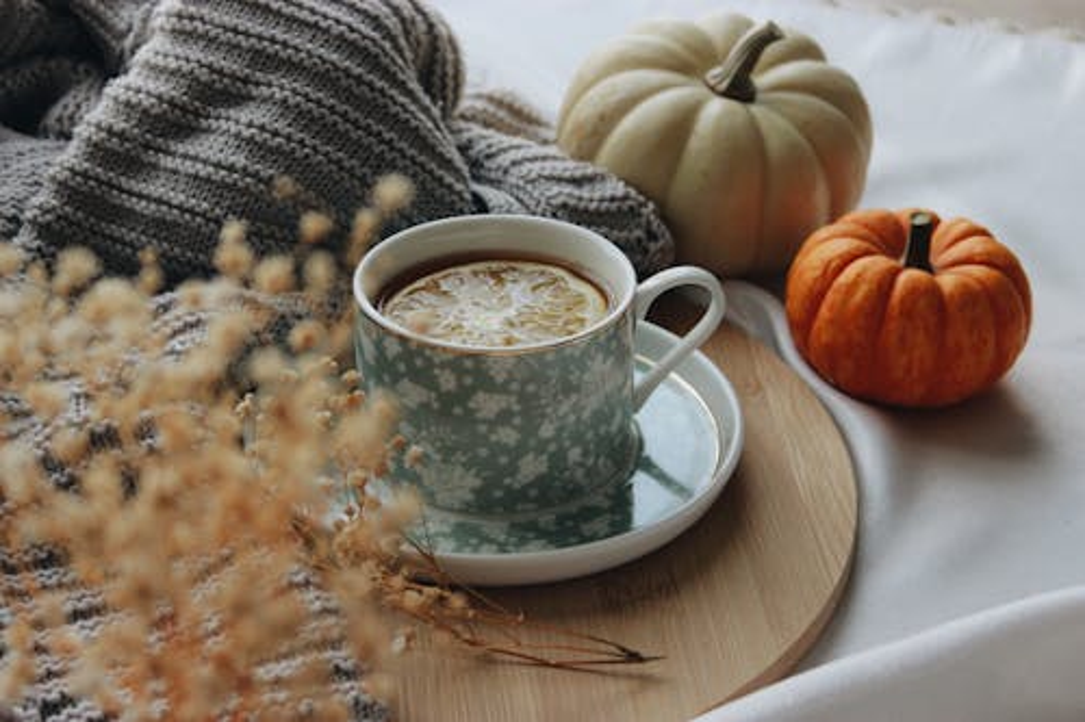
Seen from the camera, the white pumpkin at pixel (723, 135) lies further off than the ceramic coffee cup at pixel (519, 389) by about 0.145 meters.
Seen from the camera, pixel (1029, 129) lies further off than the white saucer at pixel (615, 510) by about 0.240 meters.
The cup rim at pixel (495, 222) sits 0.625 meters from the camera.
